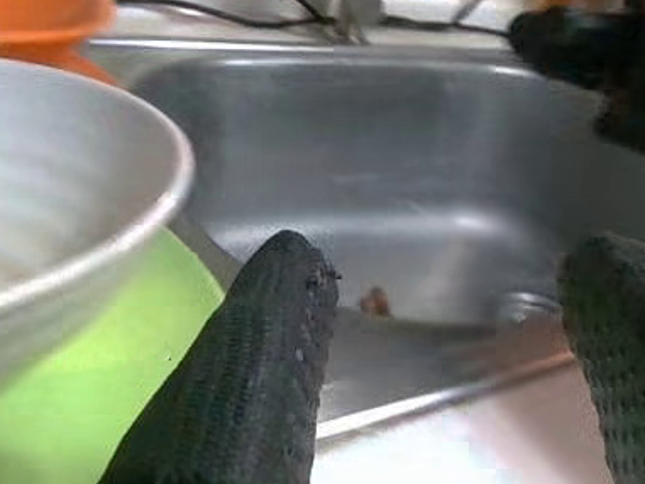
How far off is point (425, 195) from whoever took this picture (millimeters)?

714 mm.

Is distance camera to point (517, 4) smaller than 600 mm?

nope

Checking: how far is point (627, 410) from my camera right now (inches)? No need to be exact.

I'd estimate 3 in.

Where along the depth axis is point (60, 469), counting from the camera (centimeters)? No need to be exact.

Approximately 18 cm.

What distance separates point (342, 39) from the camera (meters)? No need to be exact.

The camera is 0.64 m from point (342, 39).

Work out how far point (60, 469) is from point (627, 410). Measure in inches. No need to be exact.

Somewhere around 6 in.

